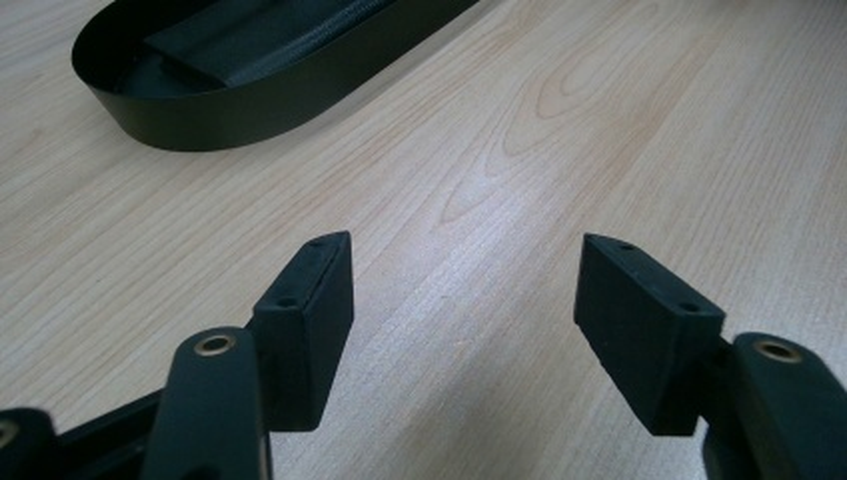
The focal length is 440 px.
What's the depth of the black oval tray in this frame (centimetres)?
By my estimate, the black oval tray is 23.6cm from the camera.

